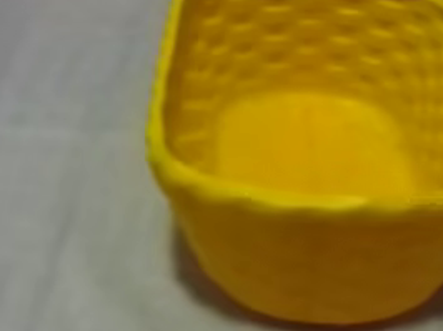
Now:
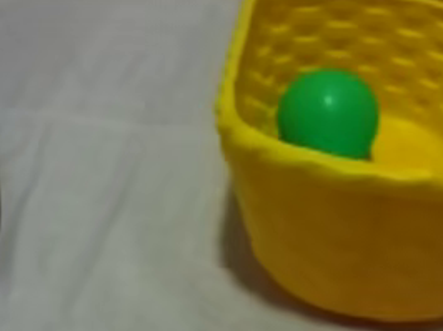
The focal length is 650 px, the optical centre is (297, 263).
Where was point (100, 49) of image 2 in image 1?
[38, 49]
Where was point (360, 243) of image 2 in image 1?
[304, 264]
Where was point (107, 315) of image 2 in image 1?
out of view
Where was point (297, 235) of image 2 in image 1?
[241, 258]
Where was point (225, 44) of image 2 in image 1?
[164, 29]
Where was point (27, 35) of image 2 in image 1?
out of view
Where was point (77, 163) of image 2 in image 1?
[24, 183]
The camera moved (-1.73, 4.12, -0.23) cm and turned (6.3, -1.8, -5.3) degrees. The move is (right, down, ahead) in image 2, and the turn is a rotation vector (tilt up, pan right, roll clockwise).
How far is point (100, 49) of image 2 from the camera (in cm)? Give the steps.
Match in image 1: (38, 49)
Lens distortion: too large to triangulate
Depth by eye ≈ 51.3 cm
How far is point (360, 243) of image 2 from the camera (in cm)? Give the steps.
Match in image 1: (304, 264)
Lens distortion: small
Without the rotation = (304, 264) rotated by (-6.3, 1.8, 5.3) degrees = (321, 337)
Shift in y = 337 − 243 = 94 px
Pixels from centre = 337 − 263 = 74 px
Depth = (focal length × move down − pixels from centre × move ahead) / shift = (650 × 4.12 − 74 × (-0.23)) / 94 = (2678 − (-17.02)) / 94 = 2695.02 / 94 = 28.7 cm
